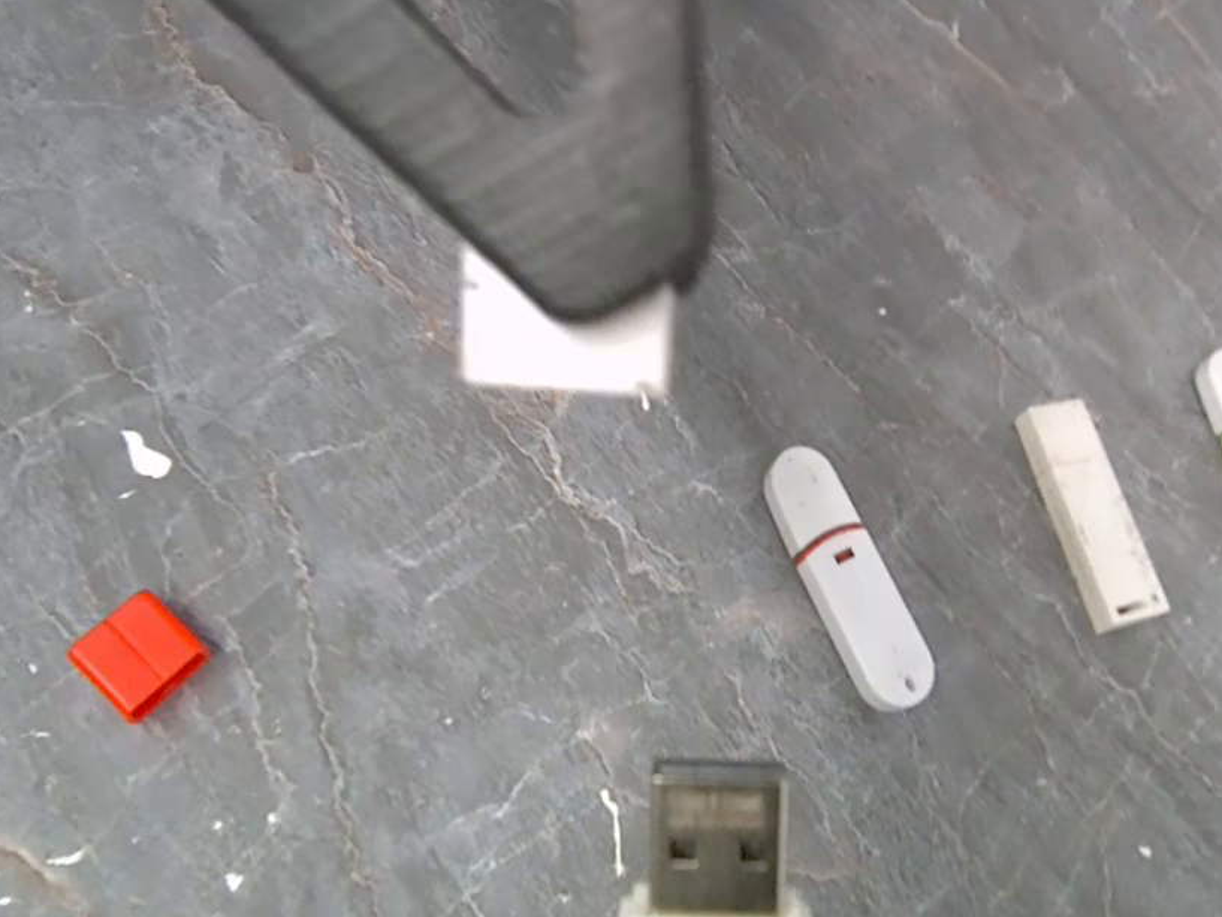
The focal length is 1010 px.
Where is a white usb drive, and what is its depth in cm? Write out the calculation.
Pixel: (860, 606)
Edge pixels: (783, 452), (910, 705)
Apparent size = √((910 - 783)² + (705 - 452)²) = 283 px
Actual size ≈ 6.0 cm
Distance from the camera = focal length × actual size / apparent size = 1010 × 6.0 / 283 = 21.4 cm
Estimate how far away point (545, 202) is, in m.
0.08
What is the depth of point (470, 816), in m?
0.19
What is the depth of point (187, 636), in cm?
18.5
